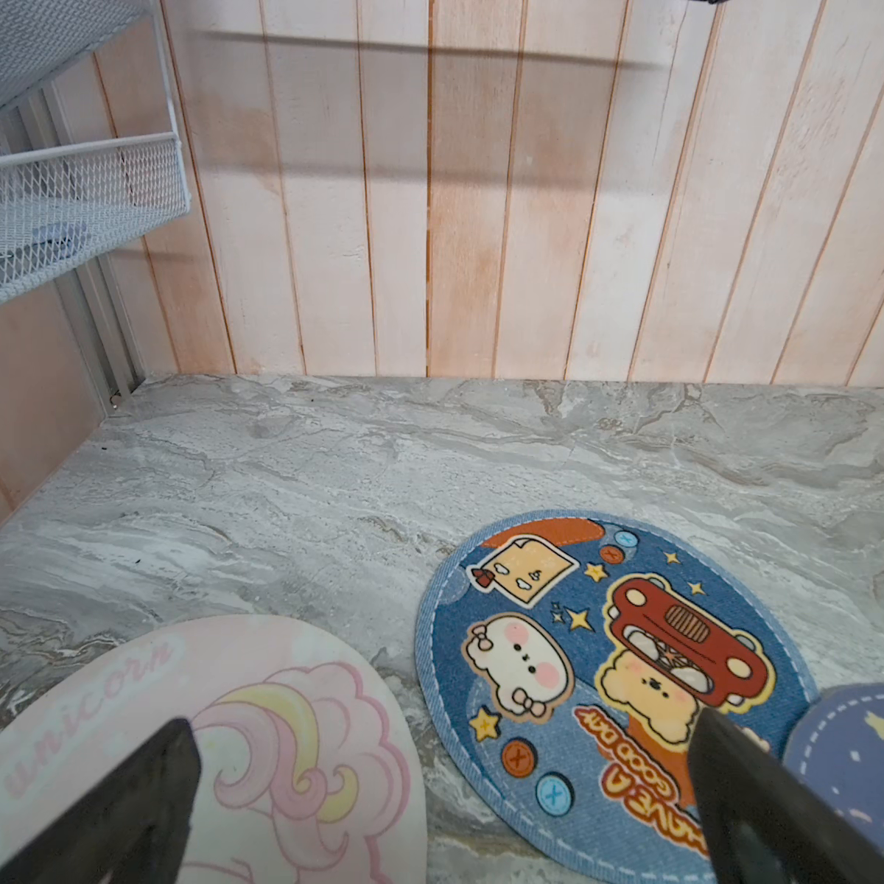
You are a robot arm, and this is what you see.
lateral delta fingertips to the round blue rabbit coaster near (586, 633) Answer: Right: 69 millimeters.
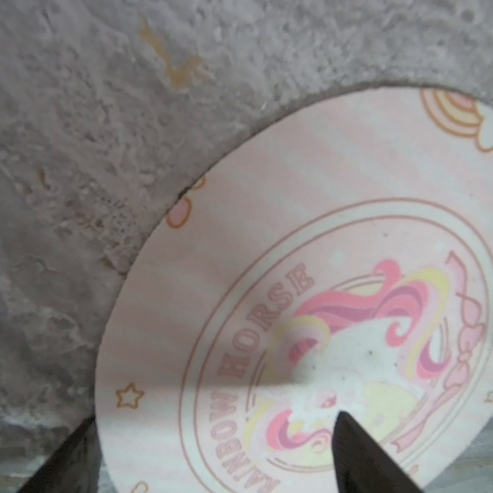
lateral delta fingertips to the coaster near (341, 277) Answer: Right: 38 millimeters.
